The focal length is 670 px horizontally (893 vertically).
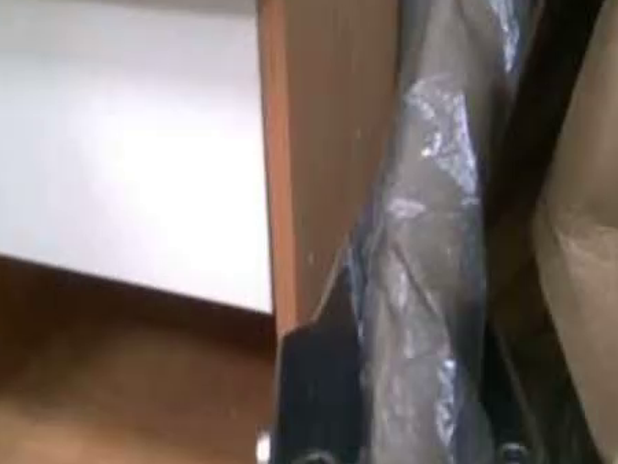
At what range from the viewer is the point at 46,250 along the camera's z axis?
40.3cm

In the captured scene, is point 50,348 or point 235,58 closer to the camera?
point 235,58

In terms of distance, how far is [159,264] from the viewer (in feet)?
1.242

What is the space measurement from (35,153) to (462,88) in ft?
1.036

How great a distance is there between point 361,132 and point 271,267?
0.518 feet

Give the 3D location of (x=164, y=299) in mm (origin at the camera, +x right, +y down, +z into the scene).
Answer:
(-156, 56, 723)

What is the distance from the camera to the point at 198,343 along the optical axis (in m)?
0.678

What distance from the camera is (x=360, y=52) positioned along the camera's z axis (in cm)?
46.0

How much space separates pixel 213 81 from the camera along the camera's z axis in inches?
12.57

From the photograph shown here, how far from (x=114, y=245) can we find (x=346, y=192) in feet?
0.522

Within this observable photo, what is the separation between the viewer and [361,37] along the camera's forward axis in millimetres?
456

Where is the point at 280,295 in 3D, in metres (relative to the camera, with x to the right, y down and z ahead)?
(-0.015, 0.027, 0.363)

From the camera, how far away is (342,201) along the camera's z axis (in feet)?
1.479

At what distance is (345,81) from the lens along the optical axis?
428 millimetres

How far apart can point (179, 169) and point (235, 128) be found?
0.040 m

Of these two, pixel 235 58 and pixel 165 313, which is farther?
pixel 165 313

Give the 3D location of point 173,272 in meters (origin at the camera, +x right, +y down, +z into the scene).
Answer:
(-0.075, 0.018, 0.377)

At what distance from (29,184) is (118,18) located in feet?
0.359

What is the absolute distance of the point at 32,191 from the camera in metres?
0.386

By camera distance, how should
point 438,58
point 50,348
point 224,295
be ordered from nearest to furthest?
1. point 438,58
2. point 224,295
3. point 50,348

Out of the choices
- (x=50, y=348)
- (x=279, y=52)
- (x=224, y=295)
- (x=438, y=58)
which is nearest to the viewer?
(x=438, y=58)

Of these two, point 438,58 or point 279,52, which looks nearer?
point 438,58

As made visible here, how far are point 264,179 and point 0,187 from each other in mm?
167
